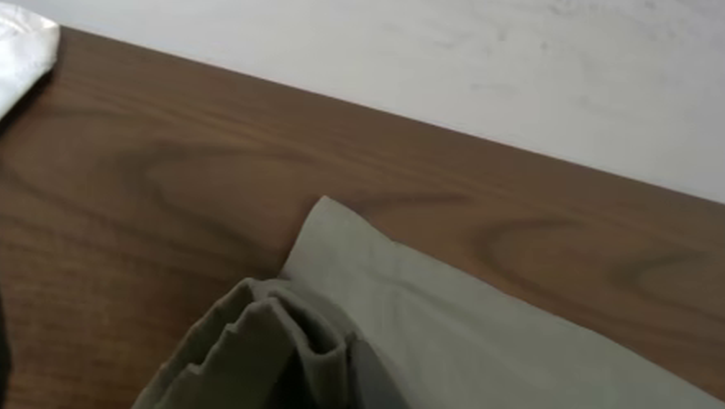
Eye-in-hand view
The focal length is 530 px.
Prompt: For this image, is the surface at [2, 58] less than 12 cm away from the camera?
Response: No.

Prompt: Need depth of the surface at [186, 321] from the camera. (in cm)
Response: 22.8 cm.

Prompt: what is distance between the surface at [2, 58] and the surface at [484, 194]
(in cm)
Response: 29.2 cm.

